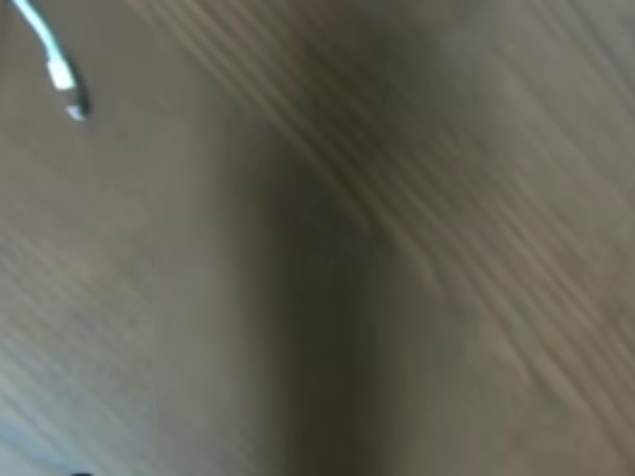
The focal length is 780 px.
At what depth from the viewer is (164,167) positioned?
40.8cm

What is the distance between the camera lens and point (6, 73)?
39.3 centimetres

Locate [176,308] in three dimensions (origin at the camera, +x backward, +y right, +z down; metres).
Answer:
(-0.400, -0.066, 0.035)

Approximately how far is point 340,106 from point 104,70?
0.121 metres

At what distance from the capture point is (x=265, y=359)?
1.341 ft

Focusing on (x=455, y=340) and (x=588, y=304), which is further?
(x=588, y=304)

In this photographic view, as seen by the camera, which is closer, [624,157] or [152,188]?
[152,188]

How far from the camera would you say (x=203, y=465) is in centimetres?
39.3

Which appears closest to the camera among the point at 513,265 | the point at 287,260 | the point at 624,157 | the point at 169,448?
the point at 169,448

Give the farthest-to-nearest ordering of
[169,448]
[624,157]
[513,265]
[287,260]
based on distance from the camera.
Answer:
[624,157]
[513,265]
[287,260]
[169,448]

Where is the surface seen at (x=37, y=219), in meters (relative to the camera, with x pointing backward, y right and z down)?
(-0.388, -0.125, -0.008)

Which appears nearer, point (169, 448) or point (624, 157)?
point (169, 448)

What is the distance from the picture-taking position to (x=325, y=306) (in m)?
0.422

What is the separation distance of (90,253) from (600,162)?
1.020 feet

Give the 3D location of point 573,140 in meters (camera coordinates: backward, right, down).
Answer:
(-0.486, 0.166, -0.063)

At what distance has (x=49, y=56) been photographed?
39.8cm

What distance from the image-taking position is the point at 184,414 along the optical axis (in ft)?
1.293

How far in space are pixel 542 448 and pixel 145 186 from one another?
10.48 inches

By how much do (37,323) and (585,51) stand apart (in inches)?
14.33

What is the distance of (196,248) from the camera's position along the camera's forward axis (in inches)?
16.01

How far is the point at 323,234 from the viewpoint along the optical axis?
16.83 inches

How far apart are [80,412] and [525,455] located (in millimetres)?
241

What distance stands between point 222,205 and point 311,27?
0.114 meters
